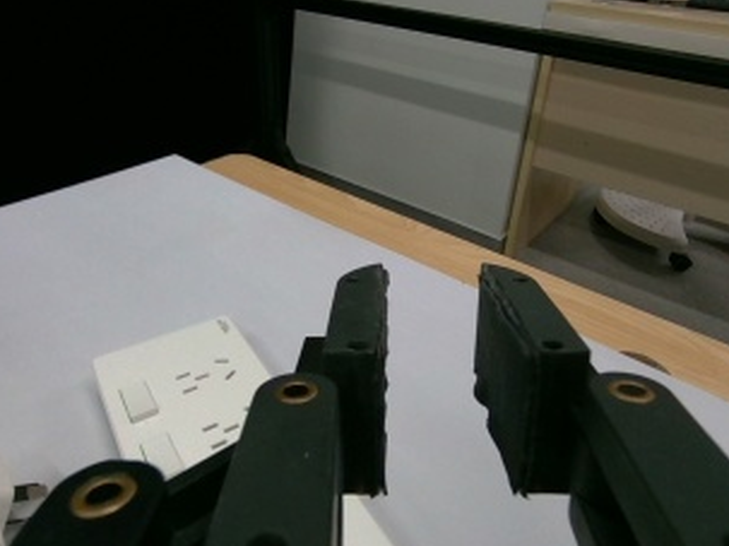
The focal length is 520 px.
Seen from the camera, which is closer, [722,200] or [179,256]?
[179,256]

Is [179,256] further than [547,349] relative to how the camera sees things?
Yes

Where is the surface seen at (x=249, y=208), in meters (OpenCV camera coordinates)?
(-0.116, -0.066, 0.534)

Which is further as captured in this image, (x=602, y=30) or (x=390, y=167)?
(x=390, y=167)

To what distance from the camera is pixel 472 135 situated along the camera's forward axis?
58.82 inches

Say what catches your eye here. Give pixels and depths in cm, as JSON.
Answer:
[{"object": "strip", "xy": [184, 393], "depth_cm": 29.3}]

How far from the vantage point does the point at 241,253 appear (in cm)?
46.1

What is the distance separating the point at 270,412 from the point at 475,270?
17.30 inches

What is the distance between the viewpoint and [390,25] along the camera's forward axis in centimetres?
114.5

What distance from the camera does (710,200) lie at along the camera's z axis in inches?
47.69

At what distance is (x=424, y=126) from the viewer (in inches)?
61.89

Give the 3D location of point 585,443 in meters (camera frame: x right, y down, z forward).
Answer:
(0.030, 0.023, 0.069)

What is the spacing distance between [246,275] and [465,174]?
4.038 feet

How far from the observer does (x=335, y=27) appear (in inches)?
63.12

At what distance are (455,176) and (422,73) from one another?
31.6cm

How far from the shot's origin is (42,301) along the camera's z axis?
39.5cm

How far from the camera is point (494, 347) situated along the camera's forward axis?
0.296 feet

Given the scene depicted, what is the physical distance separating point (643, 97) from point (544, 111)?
0.787ft
